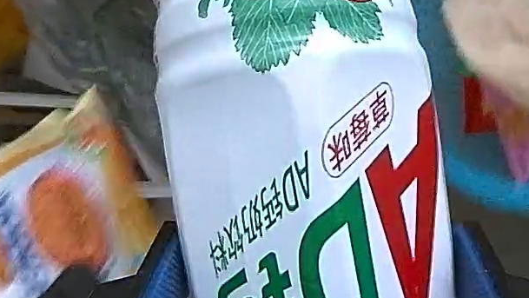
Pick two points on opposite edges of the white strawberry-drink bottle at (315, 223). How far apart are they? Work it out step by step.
Real size: about 5.4 cm
Edge pixels: (182, 250), (446, 197)
Size in pixels = sqrt((446 - 182)^2 + (250 - 197)^2) = 269 px
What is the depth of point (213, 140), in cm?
9.8
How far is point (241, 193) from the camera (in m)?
0.095
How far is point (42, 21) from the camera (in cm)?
124.1
